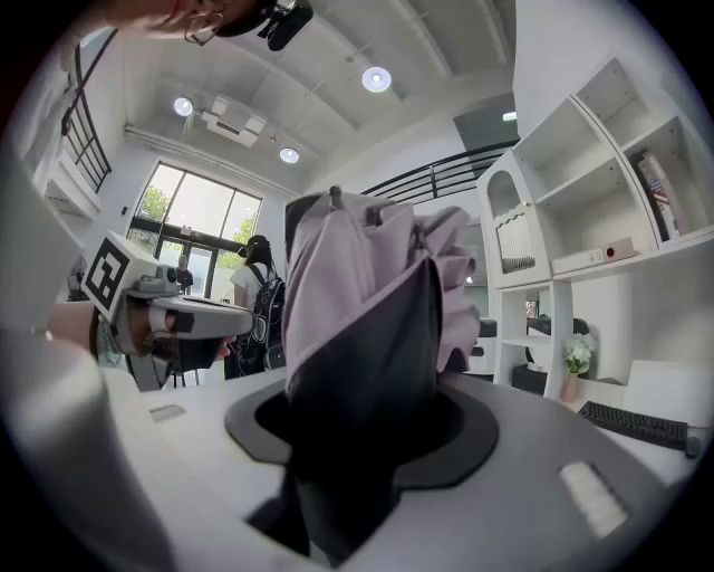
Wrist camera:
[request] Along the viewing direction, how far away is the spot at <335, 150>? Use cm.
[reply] 407.2 cm
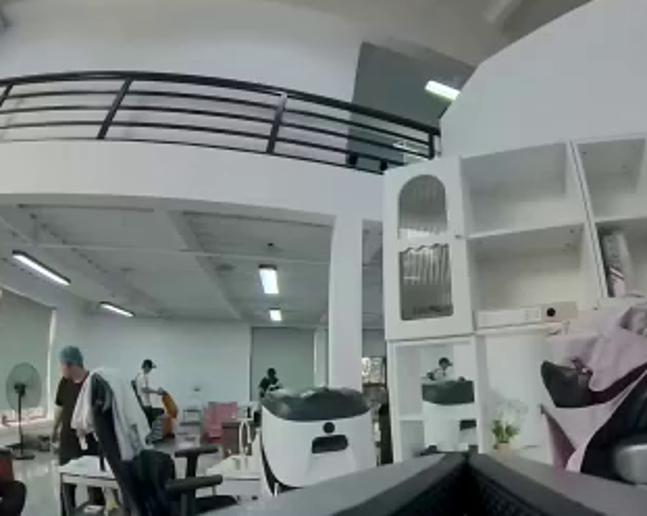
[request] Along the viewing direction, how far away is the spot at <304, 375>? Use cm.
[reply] 534.2 cm
